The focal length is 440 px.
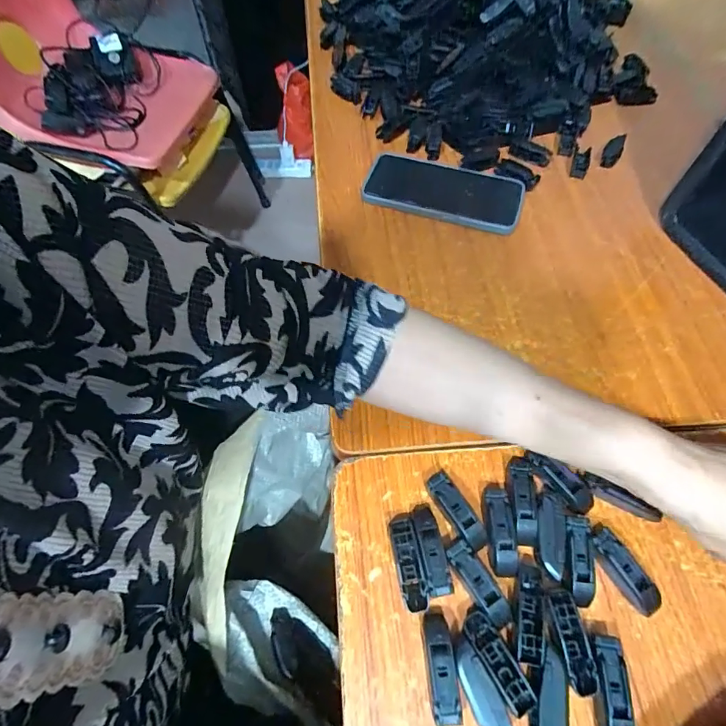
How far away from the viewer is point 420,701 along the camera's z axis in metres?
0.27

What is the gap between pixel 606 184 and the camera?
49.6cm

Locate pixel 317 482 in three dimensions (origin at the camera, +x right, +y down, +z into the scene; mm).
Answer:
(-66, 175, 649)

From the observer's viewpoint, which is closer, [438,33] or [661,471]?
[661,471]

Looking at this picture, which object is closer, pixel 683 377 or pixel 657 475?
pixel 657 475

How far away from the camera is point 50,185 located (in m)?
0.18

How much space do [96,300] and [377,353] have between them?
5.96 inches

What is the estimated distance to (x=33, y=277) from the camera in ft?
0.56

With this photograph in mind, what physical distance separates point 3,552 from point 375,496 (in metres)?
0.21

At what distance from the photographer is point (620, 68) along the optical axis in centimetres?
59.8

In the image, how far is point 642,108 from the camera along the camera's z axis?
1.844 feet

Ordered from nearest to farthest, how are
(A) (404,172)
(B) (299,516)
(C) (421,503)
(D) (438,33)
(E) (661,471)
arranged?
(E) (661,471) → (C) (421,503) → (A) (404,172) → (D) (438,33) → (B) (299,516)

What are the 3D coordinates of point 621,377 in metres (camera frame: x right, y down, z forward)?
(0.218, 0.012, 0.375)

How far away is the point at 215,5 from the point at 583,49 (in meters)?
1.26

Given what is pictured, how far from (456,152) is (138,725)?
22.46 inches

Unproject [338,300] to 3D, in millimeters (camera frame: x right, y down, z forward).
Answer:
(-15, -39, 277)

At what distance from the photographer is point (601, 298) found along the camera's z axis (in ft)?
1.34

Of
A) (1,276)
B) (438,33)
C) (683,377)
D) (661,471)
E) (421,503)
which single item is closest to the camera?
(1,276)

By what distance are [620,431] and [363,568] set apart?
0.19 meters

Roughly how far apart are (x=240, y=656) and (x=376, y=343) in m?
0.29

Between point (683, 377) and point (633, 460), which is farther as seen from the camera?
point (683, 377)

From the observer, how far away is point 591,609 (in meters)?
0.29

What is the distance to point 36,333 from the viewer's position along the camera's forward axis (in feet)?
0.59
